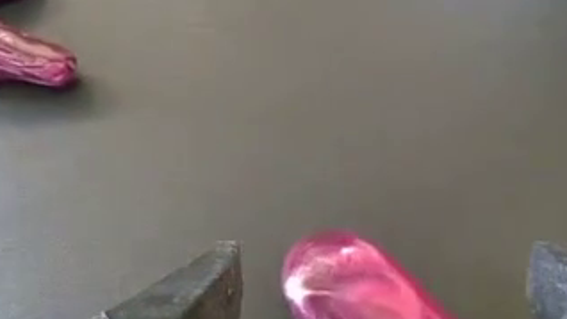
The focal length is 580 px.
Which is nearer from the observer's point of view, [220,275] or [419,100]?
[220,275]

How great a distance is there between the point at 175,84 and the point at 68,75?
32 mm

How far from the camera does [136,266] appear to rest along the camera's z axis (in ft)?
0.524

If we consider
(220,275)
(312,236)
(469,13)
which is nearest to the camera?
(220,275)

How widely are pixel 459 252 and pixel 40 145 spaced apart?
127mm

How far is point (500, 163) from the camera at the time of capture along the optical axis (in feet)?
0.534

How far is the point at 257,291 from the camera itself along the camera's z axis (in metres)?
0.153

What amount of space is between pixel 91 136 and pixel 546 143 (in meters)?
0.136

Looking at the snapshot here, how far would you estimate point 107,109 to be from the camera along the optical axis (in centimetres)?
18.5

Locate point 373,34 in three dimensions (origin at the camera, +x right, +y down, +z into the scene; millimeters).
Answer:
(30, -41, 189)

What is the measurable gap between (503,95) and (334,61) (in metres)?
0.054

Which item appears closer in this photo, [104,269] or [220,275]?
[220,275]

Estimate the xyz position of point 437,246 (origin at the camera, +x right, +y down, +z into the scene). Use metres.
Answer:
(0.042, 0.024, 0.153)

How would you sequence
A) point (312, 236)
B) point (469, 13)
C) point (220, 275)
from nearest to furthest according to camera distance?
point (220, 275), point (312, 236), point (469, 13)

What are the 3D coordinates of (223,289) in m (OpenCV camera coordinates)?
(-0.009, 0.021, 0.093)

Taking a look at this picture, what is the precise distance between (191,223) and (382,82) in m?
0.072

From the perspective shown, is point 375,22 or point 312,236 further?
point 375,22

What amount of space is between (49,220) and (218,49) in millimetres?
74

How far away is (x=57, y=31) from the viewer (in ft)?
0.662

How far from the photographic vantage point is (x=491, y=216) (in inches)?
6.12

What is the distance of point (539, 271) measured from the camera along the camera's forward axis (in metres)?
0.099

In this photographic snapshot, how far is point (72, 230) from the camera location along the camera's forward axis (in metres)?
0.166

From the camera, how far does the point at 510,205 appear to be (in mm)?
156
